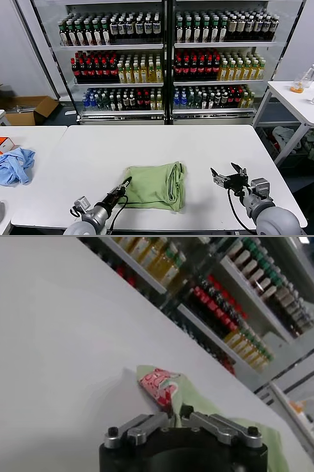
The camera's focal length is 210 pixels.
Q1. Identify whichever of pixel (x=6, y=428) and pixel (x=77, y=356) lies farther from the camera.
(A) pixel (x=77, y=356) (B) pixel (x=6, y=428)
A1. A

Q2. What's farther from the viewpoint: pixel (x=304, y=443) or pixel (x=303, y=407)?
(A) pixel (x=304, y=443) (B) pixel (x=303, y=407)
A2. B

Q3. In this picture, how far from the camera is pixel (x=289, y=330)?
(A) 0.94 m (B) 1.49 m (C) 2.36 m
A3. B

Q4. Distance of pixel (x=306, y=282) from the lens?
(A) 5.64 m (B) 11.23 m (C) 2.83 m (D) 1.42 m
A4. D

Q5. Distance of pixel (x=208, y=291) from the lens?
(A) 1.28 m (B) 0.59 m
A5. A

